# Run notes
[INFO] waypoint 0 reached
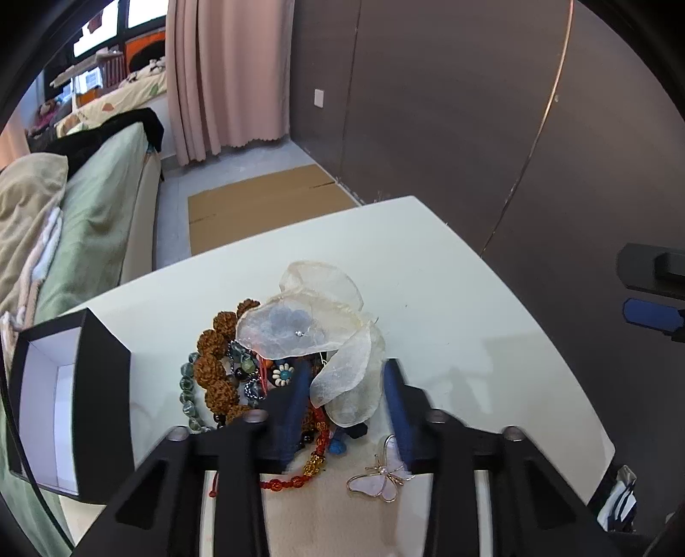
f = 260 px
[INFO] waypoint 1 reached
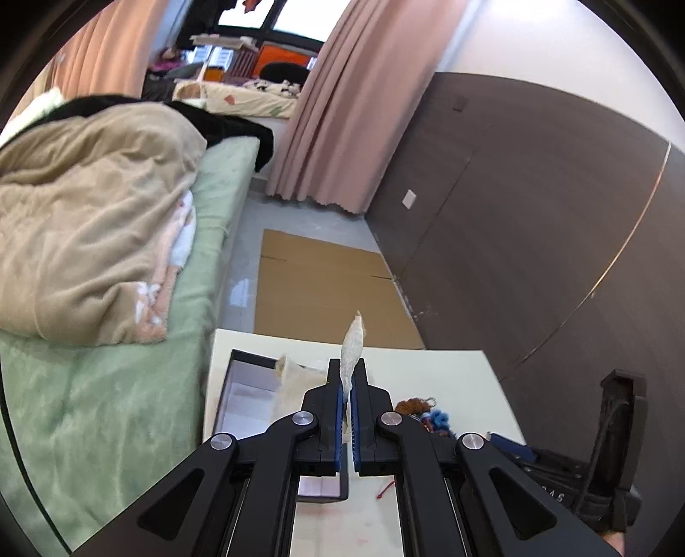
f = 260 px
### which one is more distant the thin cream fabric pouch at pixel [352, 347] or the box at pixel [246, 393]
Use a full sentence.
Of the thin cream fabric pouch at pixel [352, 347] and the box at pixel [246, 393], the one with the larger depth is the box.

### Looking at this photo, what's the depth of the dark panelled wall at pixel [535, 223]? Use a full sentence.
The photo places the dark panelled wall at pixel [535, 223] at a depth of 64.0 cm.

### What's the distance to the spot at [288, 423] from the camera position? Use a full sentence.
The spot at [288, 423] sits 7.4 cm from the camera.

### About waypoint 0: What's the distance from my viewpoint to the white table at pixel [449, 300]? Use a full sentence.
The range from the camera to the white table at pixel [449, 300] is 20.1 cm.

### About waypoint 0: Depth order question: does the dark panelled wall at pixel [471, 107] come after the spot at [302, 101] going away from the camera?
No

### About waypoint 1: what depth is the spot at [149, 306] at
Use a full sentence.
The spot at [149, 306] is at a depth of 23.0 cm.

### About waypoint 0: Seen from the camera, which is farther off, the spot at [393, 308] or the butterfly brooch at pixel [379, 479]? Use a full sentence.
Between the spot at [393, 308] and the butterfly brooch at pixel [379, 479], the one lying at greater depth is the spot at [393, 308].

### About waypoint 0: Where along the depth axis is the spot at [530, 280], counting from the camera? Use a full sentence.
The camera sees the spot at [530, 280] at a depth of 49.1 cm.

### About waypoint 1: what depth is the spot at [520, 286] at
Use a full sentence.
In camera coordinates, the spot at [520, 286] has a depth of 68.5 cm.

